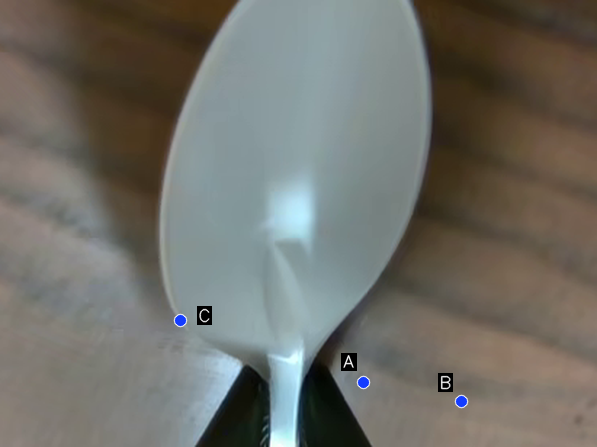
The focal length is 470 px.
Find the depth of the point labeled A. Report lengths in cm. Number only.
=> 10.1
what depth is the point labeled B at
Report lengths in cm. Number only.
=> 10.5
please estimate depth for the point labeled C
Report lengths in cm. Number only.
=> 8.8
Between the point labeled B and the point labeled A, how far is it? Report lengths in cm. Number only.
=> 2.3
